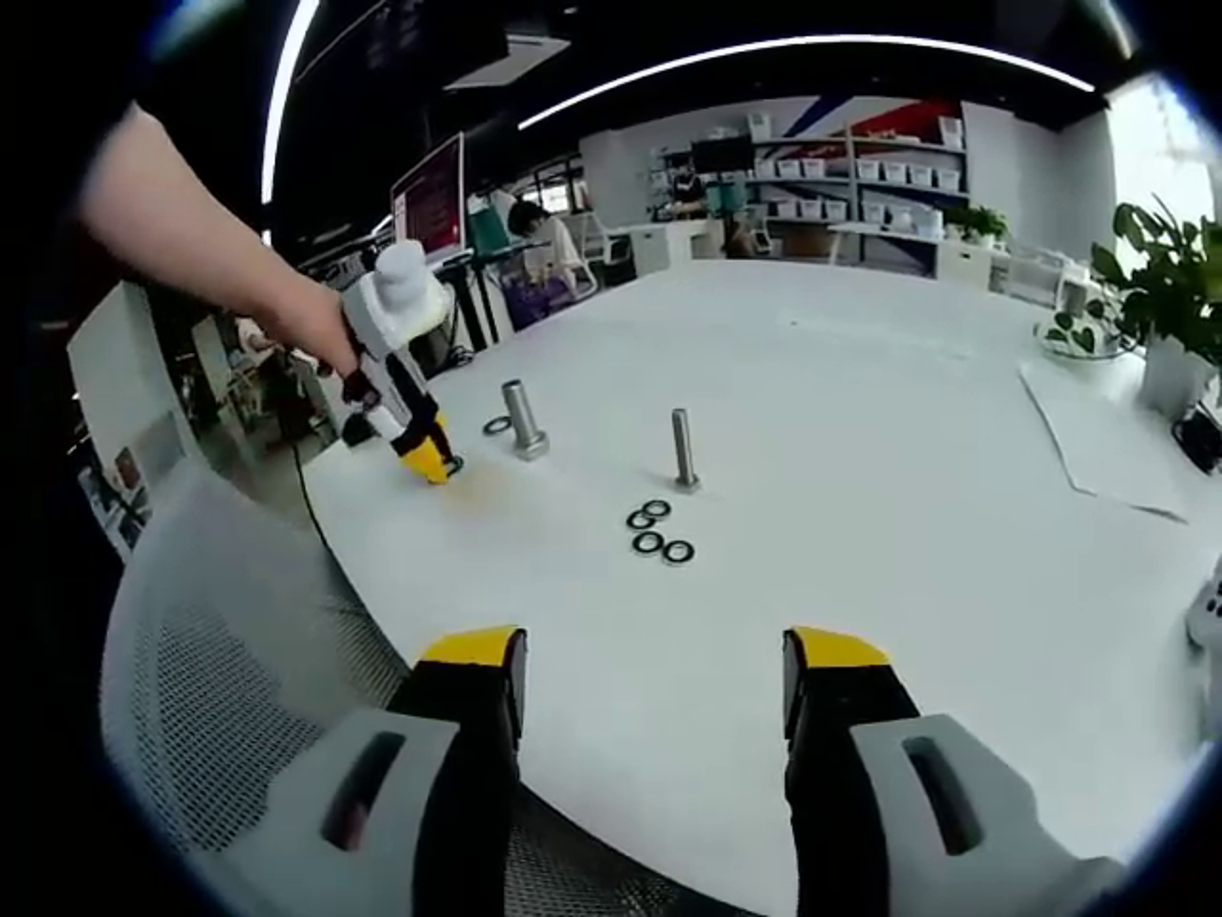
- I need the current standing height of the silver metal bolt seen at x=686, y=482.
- I'd say 0.058 m.
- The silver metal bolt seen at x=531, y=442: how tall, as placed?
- I'd say 0.061 m.
